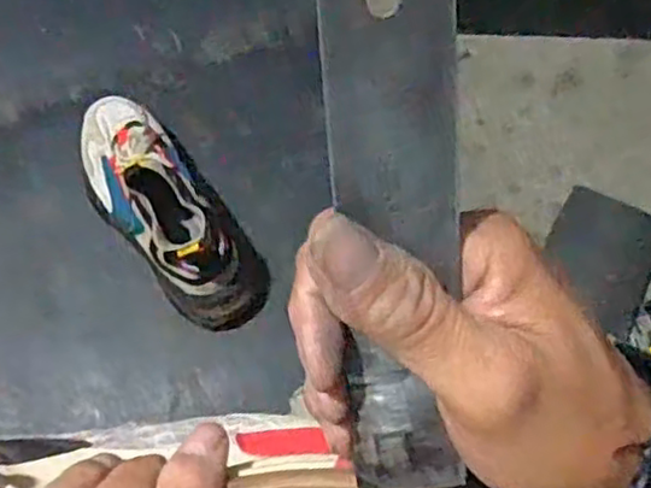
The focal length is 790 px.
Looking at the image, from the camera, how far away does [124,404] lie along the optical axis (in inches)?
29.95

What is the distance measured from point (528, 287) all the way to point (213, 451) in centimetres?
11.6

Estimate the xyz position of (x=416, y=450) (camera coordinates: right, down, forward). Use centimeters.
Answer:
(2.8, 6.2, 24.1)

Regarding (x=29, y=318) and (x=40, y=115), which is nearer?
(x=29, y=318)

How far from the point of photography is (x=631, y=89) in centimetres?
92.1

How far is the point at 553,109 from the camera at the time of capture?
2.973 feet

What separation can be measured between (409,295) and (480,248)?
2.8cm

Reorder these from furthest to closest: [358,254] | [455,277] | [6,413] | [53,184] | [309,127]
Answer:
[309,127] > [53,184] > [6,413] > [455,277] > [358,254]

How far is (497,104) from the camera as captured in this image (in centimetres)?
90.0

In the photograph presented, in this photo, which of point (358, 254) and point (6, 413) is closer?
point (358, 254)

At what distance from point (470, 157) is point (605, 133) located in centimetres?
16.5

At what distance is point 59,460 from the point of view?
302 mm

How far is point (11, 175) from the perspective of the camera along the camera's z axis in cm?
87.3

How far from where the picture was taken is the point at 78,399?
30.08 inches

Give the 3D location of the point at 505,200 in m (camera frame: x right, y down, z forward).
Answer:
(0.199, -0.048, 0.872)

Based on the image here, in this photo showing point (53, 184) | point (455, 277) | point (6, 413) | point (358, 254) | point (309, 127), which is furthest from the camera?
point (309, 127)

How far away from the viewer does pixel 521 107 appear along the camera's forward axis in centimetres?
90.2

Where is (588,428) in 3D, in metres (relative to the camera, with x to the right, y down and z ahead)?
(0.070, 0.049, 0.211)

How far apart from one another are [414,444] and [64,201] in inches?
27.62

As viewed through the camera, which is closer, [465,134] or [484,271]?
[484,271]

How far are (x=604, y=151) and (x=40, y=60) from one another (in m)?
0.66

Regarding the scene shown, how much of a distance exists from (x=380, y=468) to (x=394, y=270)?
0.07 meters

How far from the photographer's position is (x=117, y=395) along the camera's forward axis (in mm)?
766
